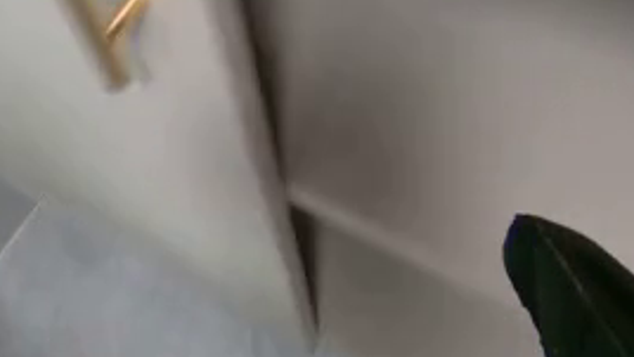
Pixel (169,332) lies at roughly 88.8 centimeters from the camera.
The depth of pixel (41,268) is 93.8 centimeters.
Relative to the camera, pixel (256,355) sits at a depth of 86.8 centimeters.
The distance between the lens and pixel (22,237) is 95.1 centimeters.
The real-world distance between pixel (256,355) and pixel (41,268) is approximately 30.2 centimeters.
